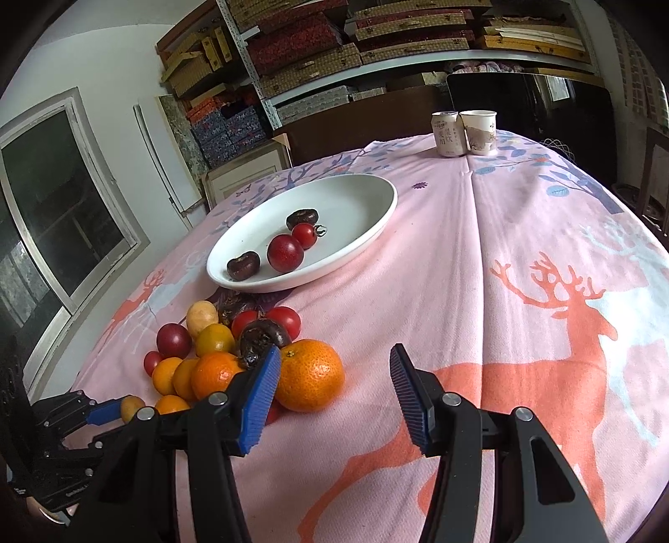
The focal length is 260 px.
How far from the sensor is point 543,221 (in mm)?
198

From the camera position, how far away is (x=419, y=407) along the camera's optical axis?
74mm

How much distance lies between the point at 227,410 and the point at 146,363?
22.1cm

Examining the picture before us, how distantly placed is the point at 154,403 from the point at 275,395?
0.162 metres

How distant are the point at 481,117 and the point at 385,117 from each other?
33.84 inches

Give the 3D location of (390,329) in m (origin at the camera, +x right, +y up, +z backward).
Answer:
(0.039, -0.032, -0.181)

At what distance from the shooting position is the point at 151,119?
1.013m

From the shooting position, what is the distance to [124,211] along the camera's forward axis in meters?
1.039

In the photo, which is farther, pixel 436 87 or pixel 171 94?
pixel 171 94

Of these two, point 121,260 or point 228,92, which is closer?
point 121,260

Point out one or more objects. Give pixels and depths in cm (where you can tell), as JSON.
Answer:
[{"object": "large orange", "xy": [312, 376], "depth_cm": 13.4}, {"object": "small brown fruit", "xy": [133, 408]}]

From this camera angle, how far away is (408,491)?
0.092m

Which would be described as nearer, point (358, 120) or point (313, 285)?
point (313, 285)

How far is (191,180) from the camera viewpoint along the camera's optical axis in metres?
1.401

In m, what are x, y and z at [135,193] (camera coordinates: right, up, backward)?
(-1.132, 0.518, -1.053)

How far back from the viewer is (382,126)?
1059 millimetres

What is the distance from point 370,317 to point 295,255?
0.350 feet

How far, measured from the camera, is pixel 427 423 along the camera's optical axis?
0.067 metres
